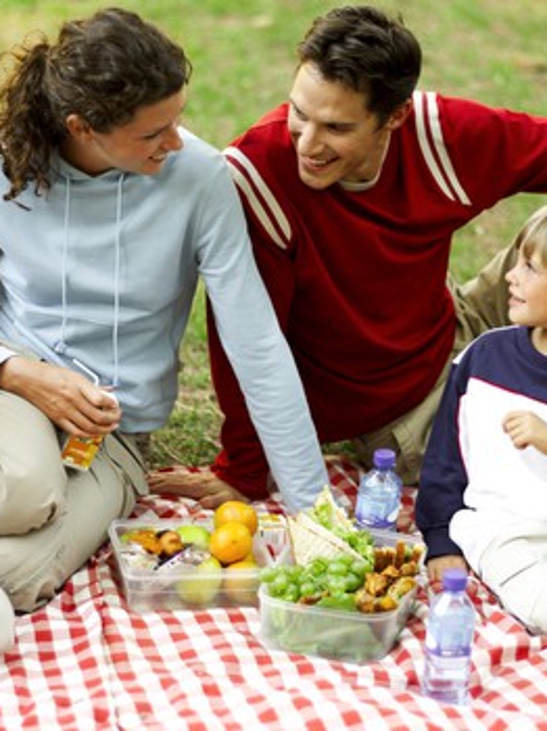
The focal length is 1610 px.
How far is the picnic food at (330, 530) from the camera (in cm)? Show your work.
Edge pixels: (287, 532), (368, 532)
Physical size ≈ 20.1 cm
Size in the image = 368 - 287 = 81 px
Depth = focal length · physical size / size in the image = 1610 · 20.1 / 81 = 399.5 cm
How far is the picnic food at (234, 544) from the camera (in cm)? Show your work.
Edge pixels: (209, 544), (253, 544)
Physical size ≈ 11.4 cm
Size in the image = 253 - 209 = 44 px
Depth = focal length · physical size / size in the image = 1610 · 11.4 / 44 = 417.1 cm
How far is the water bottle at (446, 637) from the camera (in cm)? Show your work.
Edge pixels: (456, 568), (443, 702)
Physical size ≈ 30.9 cm
Size in the image = √((456 - 443)² + (702 - 568)²) = 135 px
Depth = focal length · physical size / size in the image = 1610 · 30.9 / 135 = 368.5 cm
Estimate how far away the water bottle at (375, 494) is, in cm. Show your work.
Edge pixels: (386, 447), (375, 529)
Physical size ≈ 22.7 cm
Size in the image = √((386 - 375)² + (529 - 447)²) = 83 px
Depth = focal length · physical size / size in the image = 1610 · 22.7 / 83 = 440.3 cm
